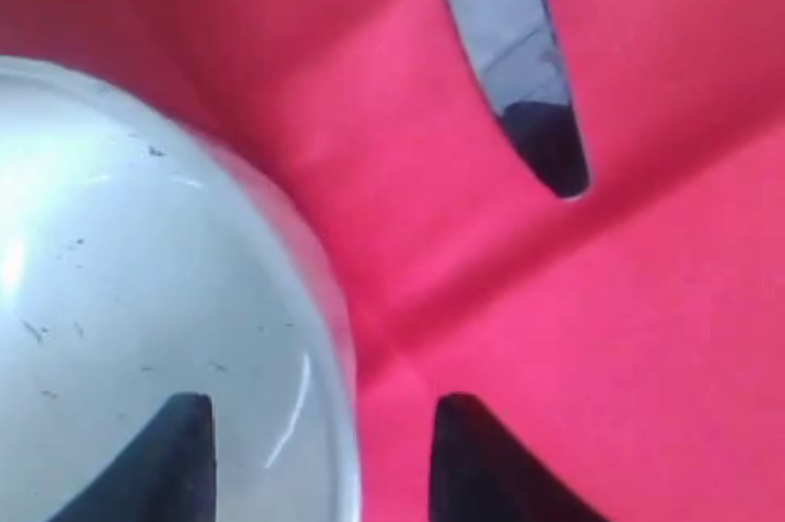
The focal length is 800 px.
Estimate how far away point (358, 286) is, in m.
0.167
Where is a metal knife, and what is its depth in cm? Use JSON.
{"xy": [500, 21], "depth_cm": 14.5}
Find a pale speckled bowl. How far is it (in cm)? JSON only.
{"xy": [46, 341], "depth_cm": 19.7}
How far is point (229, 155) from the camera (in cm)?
16.9
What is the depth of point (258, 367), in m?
0.177
